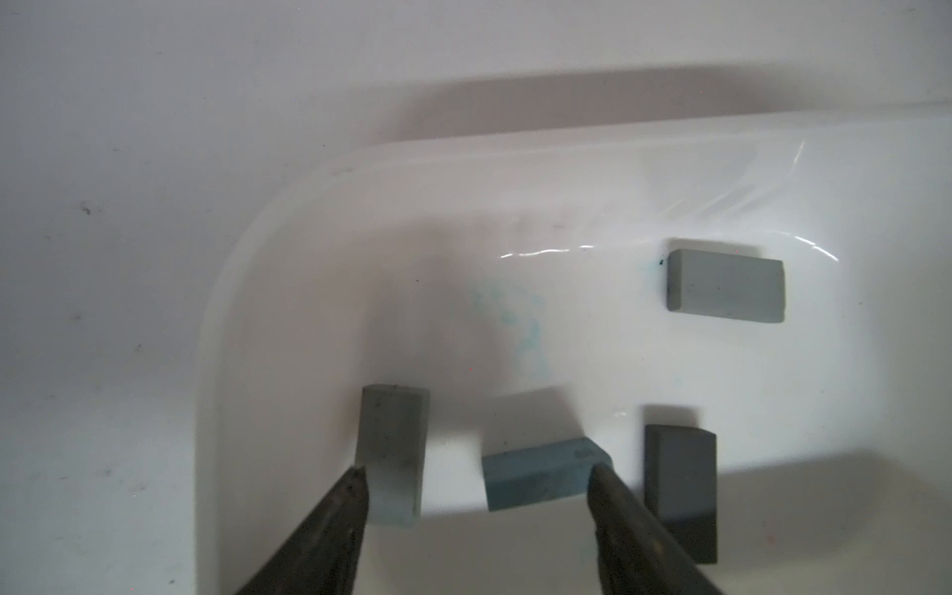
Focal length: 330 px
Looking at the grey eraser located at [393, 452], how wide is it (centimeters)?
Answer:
2.4 cm
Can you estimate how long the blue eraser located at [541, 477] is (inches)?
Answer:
1.8 in
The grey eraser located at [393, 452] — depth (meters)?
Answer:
0.118 m
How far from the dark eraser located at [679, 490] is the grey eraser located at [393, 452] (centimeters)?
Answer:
10.7 cm
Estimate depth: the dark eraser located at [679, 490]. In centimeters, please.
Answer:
12.5 cm
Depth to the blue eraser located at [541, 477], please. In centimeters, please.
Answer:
11.6 cm
